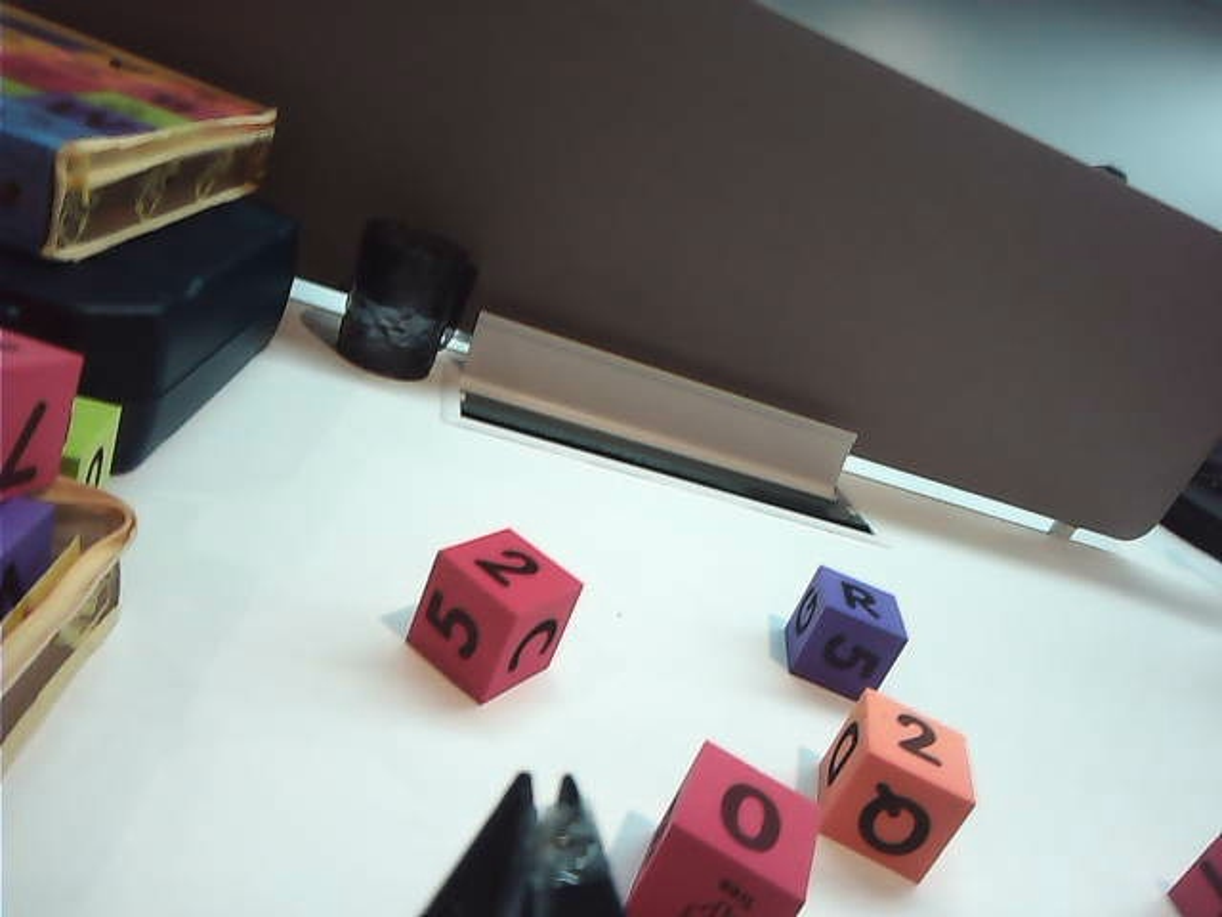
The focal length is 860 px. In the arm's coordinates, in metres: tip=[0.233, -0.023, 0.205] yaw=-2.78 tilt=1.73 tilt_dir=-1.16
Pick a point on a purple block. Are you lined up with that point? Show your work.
Purple block: pixel (846, 635)
Where the gripper would land, going straight down: below the image
Error right in the image ≈ 0.186 m
Error up in the image ≈ 0.354 m
Image right, in the arm's axes = (cos(yaw), sin(yaw)) = (cos(-2.78), sin(-2.78)) = (-0.935, -0.354)
Image up, in the arm's axes = (-sin(yaw), cos(yaw)) = (0.354, -0.935)
Move = error right × image right + error up × image up = 0.186 × (-0.935, -0.354) + 0.354 × (0.354, -0.935) = (-0.049, -0.397) m
Target = tip + move = (0.233, -0.023) + (-0.049, -0.397) = (0.184, -0.420) m
Distance to move = √((-0.049)² + (-0.397)²) = 0.400 m
Lined up (within 0.02 m)? 0.400 ≥ 0.02, so no
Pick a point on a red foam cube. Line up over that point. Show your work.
Red foam cube: pixel (41, 373)
Where the gripper would land, going straight down: below the image
Error right in the image ≈ -0.183 m
Error up in the image ≈ 0.216 m
Image right, in the arm's axes = (cos(yaw), sin(yaw)) = (cos(-2.78), sin(-2.78)) = (-0.935, -0.354)
Image up, in the arm's axes = (-sin(yaw), cos(yaw)) = (0.354, -0.935)
Move = error right × image right + error up × image up = -0.183 × (-0.935, -0.354) + 0.216 × (0.354, -0.935) = (0.248, -0.137) m
Target = tip + move = (0.233, -0.023) + (0.248, -0.137) = (0.481, -0.160) m
Distance to move = √(0.248² + (-0.137)²) = 0.283 m
Lined up before the move (within 0.02 m)? 0.283 ≥ 0.02, so no
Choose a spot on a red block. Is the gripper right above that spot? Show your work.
Red block: pixel (489, 621)
Where the gripper would land, going straight down: below the image
Error right in the image ≈ -0.009 m
Error up in the image ≈ 0.251 m
Image right, in the arm's axes = (cos(yaw), sin(yaw)) = (cos(-2.78), sin(-2.78)) = (-0.935, -0.354)
Image up, in the arm's axes = (-sin(yaw), cos(yaw)) = (0.354, -0.935)
Move = error right × image right + error up × image up = -0.009 × (-0.935, -0.354) + 0.251 × (0.354, -0.935) = (0.097, -0.231) m
Target = tip + move = (0.233, -0.023) + (0.097, -0.231) = (0.330, -0.254) m
Distance to move = √(0.097² + (-0.231)²) = 0.251 m
Lined up (within 0.02 m)? 0.251 ≥ 0.02, so no
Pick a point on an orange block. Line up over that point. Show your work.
Orange block: pixel (898, 797)
Where the gripper would land, going straight down: below the image
Error right in the image ≈ 0.183 m
Error up in the image ≈ 0.233 m
Image right, in the arm's axes = (cos(yaw), sin(yaw)) = (cos(-2.78), sin(-2.78)) = (-0.935, -0.354)
Image up, in the arm's axes = (-sin(yaw), cos(yaw)) = (0.354, -0.935)
Move = error right × image right + error up × image up = 0.183 × (-0.935, -0.354) + 0.233 × (0.354, -0.935) = (-0.089, -0.283) m
Target = tip + move = (0.233, -0.023) + (-0.089, -0.283) = (0.144, -0.306) m
Distance to move = √((-0.089)² + (-0.283)²) = 0.297 m
Lined up before the move (within 0.02 m)? 0.297 ≥ 0.02, so no
